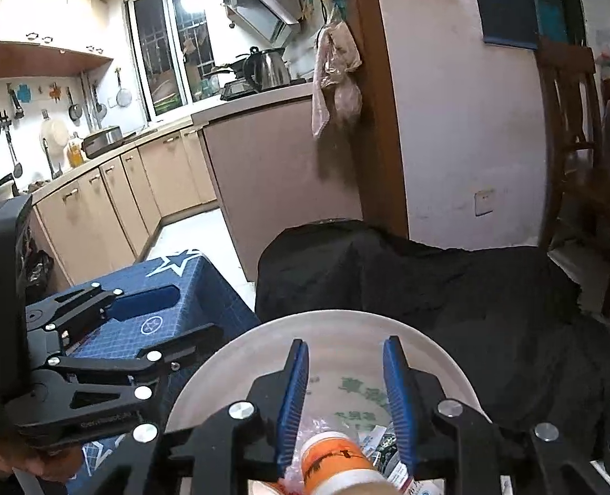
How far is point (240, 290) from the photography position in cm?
144.8

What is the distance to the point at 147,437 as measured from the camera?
0.069 m

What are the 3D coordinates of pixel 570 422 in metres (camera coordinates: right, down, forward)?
(0.541, 0.360, 0.420)

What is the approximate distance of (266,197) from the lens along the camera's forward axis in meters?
1.162

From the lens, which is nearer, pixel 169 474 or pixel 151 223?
pixel 169 474

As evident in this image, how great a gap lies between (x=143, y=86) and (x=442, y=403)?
10.775 ft

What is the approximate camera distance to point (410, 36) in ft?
2.369

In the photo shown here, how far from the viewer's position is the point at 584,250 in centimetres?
105.2

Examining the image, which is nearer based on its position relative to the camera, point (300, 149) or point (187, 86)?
point (300, 149)

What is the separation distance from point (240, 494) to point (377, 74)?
2.959 feet

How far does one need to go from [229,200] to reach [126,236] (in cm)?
114.7

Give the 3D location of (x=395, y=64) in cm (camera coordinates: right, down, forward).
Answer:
(22.9, -50.6, 75.6)

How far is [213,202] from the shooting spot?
2638mm

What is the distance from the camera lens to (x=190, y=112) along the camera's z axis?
2617 mm

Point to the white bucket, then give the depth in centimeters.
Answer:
(240, 361), 28.7 centimeters

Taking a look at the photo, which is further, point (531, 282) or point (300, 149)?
point (300, 149)

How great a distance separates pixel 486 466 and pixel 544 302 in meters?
0.918

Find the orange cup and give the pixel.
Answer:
[345, 487]

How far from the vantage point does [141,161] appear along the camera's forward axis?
7.735 feet
